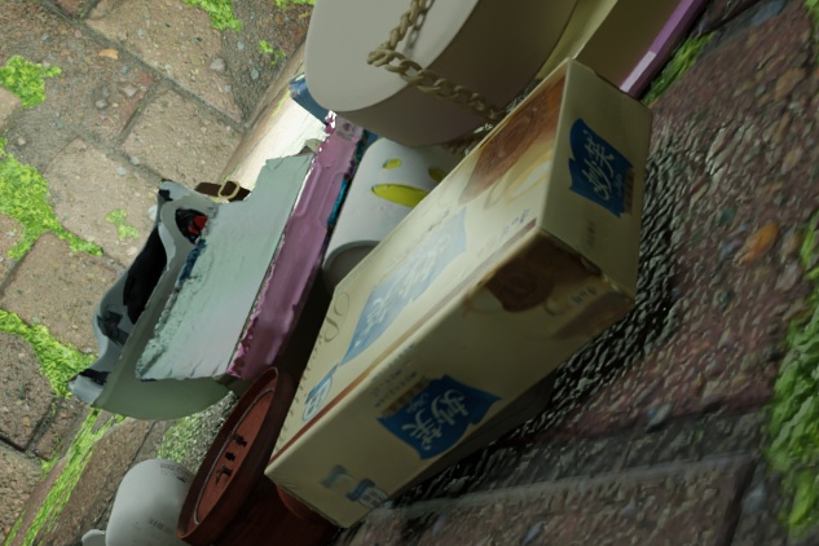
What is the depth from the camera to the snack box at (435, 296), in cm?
57.7
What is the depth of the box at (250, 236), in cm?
84.5
